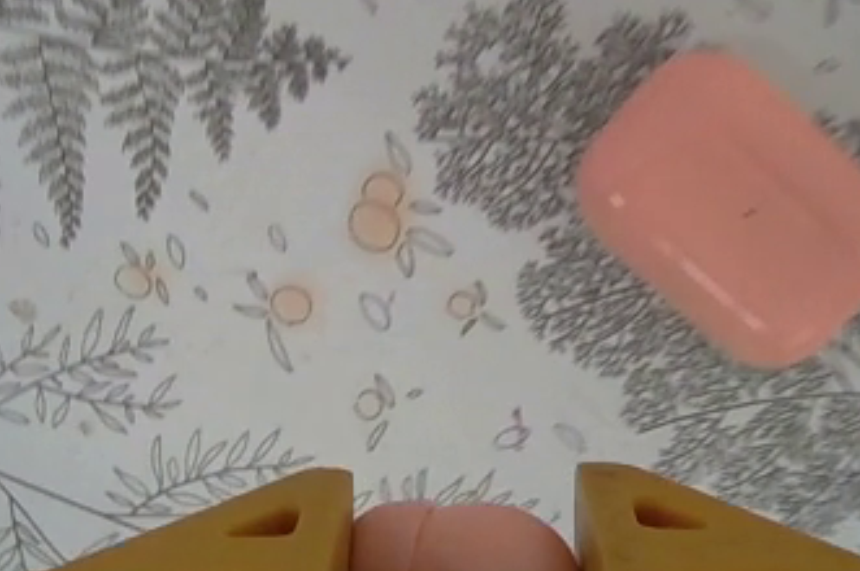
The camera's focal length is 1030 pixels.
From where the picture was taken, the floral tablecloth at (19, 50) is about 218 mm away.
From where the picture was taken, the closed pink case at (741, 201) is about 191 mm away.
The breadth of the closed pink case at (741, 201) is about 58 mm.
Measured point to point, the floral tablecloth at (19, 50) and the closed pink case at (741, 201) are 152 mm apart.
